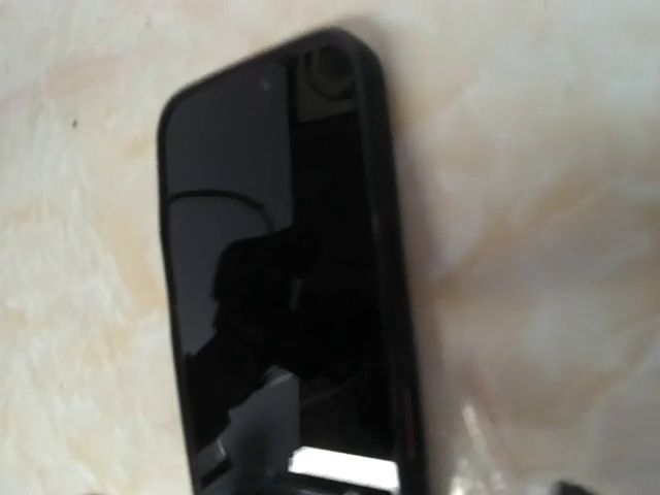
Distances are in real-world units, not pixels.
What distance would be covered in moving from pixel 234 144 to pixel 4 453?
23.5cm

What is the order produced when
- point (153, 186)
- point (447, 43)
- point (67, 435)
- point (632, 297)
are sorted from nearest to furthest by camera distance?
1. point (632, 297)
2. point (447, 43)
3. point (153, 186)
4. point (67, 435)

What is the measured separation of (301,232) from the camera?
131 mm

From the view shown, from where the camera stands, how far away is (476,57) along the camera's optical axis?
0.378ft

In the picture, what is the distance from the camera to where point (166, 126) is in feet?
0.523

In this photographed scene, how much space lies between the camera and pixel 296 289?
0.436ft

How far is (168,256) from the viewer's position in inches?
6.33

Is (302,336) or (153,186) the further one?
(153,186)

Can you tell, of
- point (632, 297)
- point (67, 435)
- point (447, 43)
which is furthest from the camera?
point (67, 435)

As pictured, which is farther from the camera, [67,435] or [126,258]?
[67,435]

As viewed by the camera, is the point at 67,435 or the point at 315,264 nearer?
the point at 315,264

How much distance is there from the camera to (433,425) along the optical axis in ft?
0.402

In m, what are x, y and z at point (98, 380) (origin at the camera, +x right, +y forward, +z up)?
(-0.091, 0.198, -0.053)

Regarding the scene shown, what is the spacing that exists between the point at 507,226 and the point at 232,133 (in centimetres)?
7.7

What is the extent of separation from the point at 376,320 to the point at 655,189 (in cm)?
6.7

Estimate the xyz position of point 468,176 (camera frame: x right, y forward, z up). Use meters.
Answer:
(0.033, 0.118, 0.016)

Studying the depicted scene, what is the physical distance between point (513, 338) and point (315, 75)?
0.256 feet

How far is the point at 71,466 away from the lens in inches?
8.33

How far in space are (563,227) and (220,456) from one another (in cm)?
11.5

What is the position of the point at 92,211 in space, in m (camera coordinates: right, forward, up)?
(-0.093, 0.199, 0.014)

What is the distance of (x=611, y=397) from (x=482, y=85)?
0.074 metres

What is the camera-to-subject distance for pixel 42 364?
22.3cm

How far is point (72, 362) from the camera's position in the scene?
0.208 metres
